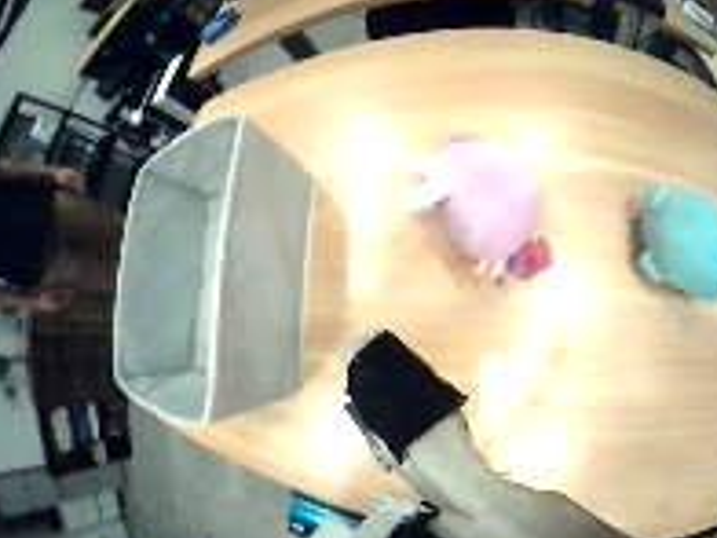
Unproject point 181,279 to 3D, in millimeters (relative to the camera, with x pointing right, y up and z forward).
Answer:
(-298, -11, 409)

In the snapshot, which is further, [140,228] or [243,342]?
[140,228]

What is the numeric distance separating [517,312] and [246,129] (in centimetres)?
35.4

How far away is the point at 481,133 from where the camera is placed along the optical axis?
33.5cm

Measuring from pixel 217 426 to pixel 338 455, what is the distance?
0.235 metres

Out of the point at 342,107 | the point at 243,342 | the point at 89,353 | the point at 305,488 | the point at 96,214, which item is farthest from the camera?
the point at 89,353

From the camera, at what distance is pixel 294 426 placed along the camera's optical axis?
1.125 feet

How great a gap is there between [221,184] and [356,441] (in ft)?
1.469

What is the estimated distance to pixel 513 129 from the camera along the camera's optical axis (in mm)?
321

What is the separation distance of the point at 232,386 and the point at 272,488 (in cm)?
135.7

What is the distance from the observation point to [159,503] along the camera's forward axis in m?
1.354

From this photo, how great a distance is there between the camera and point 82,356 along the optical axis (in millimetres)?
1310

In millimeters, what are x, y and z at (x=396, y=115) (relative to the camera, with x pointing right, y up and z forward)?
(59, 227, 384)

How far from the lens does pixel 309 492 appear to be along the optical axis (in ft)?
1.029

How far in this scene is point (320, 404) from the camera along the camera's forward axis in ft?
1.106

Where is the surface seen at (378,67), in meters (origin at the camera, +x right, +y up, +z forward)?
(0.041, 0.341, 0.415)

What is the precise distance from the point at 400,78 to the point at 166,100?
2.041m

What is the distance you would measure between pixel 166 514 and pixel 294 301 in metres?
2.559

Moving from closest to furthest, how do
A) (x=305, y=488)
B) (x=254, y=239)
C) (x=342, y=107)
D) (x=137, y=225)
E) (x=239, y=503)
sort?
(x=254, y=239)
(x=305, y=488)
(x=137, y=225)
(x=342, y=107)
(x=239, y=503)

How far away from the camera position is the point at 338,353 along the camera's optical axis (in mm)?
344

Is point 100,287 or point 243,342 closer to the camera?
point 243,342

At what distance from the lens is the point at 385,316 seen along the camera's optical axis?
0.332m

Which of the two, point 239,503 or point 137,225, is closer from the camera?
point 137,225
